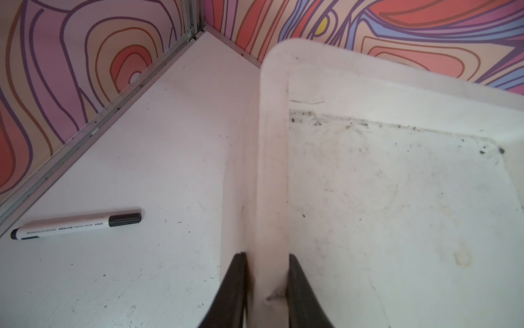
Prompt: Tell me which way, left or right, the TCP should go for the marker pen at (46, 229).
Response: Left, no doubt.

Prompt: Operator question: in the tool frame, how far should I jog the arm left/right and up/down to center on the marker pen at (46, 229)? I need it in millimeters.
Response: You'd move 295 mm to the left and 102 mm down.

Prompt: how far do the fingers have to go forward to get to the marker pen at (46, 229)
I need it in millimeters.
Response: It's 121 mm.

